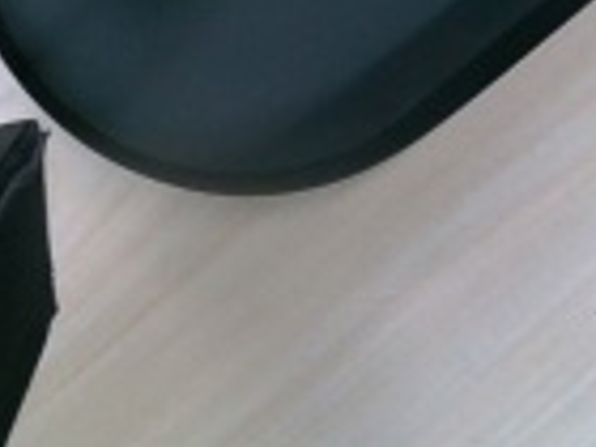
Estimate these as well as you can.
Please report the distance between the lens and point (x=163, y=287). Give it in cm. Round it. 27 cm.
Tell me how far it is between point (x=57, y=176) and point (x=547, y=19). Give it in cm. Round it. 15 cm.
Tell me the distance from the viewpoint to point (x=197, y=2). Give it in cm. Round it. 26 cm.
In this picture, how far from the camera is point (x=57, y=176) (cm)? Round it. 26 cm.
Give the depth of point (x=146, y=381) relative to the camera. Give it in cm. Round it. 28 cm.
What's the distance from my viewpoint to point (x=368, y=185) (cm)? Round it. 28 cm.
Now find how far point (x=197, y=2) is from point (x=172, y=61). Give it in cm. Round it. 2 cm.
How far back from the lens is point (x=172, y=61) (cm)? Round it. 26 cm.
